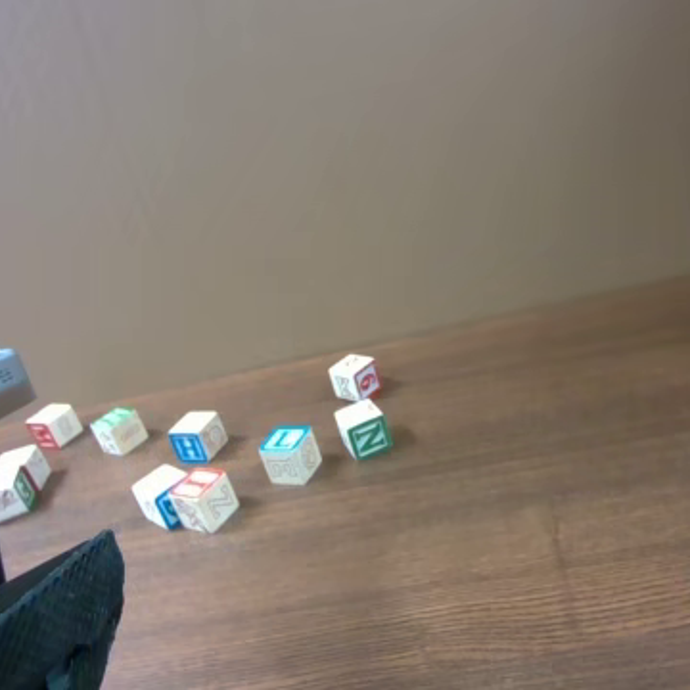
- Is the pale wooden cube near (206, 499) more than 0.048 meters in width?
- No
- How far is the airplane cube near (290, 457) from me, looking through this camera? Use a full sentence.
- Looking through the camera, the airplane cube near (290, 457) is about 43.6 centimeters away.
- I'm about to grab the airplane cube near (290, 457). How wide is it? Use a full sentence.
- The true width of the airplane cube near (290, 457) is 3.9 centimeters.
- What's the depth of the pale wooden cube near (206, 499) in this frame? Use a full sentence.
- The distance between the lens and the pale wooden cube near (206, 499) is 41.1 centimeters.
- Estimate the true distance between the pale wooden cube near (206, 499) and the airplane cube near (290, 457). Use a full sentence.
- The pale wooden cube near (206, 499) and the airplane cube near (290, 457) sit about 6.1 centimeters from each other.
